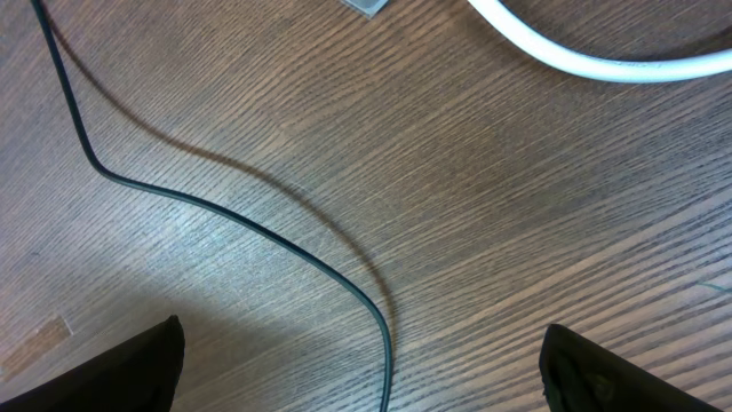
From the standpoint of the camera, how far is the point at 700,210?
152 mm

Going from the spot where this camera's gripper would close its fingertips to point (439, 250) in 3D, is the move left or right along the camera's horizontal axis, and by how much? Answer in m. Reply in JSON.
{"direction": "right", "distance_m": 0.038}

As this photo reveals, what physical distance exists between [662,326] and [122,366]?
20.3 cm

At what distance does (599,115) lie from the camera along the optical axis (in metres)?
0.155

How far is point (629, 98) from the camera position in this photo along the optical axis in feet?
0.496

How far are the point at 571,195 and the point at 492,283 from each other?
0.175 ft

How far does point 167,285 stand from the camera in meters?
0.225

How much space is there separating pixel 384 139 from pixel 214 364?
0.172 m

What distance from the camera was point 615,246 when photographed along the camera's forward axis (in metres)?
0.162

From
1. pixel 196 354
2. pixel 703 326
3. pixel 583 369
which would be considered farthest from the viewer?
pixel 196 354

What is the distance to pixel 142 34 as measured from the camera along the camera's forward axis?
7.89 inches

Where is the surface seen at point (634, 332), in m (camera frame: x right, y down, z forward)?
(0.123, 0.058, 0.166)

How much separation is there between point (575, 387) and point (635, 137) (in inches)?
4.73

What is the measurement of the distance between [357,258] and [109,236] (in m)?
0.160

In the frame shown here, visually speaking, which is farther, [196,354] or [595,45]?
[196,354]

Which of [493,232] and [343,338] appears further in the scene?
[343,338]

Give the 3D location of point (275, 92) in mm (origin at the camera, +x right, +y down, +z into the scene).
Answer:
(-44, -57, 187)

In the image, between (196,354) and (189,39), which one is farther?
(196,354)

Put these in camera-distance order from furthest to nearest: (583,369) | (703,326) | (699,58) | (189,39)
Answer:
(189,39) > (703,326) > (699,58) > (583,369)

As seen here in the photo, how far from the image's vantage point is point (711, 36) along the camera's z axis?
0.463ft

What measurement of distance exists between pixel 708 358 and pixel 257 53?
251 mm

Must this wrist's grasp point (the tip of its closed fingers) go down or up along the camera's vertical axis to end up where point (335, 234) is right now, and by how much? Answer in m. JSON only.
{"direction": "up", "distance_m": 0.020}

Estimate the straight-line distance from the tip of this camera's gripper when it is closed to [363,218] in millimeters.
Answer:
97

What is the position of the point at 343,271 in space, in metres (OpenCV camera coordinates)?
(-0.010, 0.035, 0.195)

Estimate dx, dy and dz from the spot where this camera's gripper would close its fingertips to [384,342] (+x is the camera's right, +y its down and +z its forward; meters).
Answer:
(0.012, 0.038, 0.102)

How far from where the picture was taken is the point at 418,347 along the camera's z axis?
193 mm

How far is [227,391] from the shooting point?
22.8 centimetres
